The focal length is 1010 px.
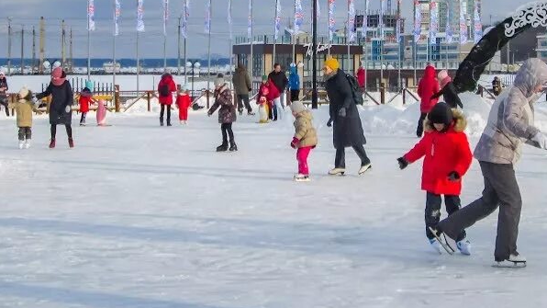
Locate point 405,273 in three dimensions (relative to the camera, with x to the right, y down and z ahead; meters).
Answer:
(0.84, 0.76, 6.37)

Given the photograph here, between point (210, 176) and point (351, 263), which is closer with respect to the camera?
point (351, 263)

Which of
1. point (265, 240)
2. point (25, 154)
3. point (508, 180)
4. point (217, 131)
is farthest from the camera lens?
point (217, 131)

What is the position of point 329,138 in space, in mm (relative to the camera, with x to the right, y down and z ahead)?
(1086, -305, 19622)

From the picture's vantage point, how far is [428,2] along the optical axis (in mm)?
53823

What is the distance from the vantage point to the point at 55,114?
17534mm

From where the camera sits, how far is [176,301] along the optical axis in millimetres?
5690

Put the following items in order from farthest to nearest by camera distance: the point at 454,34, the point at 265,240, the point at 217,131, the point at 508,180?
the point at 454,34
the point at 217,131
the point at 265,240
the point at 508,180

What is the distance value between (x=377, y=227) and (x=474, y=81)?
17.2m

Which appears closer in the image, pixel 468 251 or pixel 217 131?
pixel 468 251

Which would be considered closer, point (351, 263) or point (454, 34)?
point (351, 263)

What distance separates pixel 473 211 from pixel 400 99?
33.6 m

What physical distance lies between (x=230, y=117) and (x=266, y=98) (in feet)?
29.8

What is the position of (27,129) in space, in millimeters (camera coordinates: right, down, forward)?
(-4323, -438, 17813)

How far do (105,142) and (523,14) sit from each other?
11048 mm

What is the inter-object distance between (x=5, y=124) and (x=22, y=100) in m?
8.48

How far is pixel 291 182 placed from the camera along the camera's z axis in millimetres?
11816

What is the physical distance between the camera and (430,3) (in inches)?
2116

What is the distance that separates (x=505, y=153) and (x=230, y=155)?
31.6 feet

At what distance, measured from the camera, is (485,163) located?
6.38 meters

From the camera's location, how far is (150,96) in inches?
1369

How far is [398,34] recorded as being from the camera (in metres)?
60.0

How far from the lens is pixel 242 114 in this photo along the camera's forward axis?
28.7m
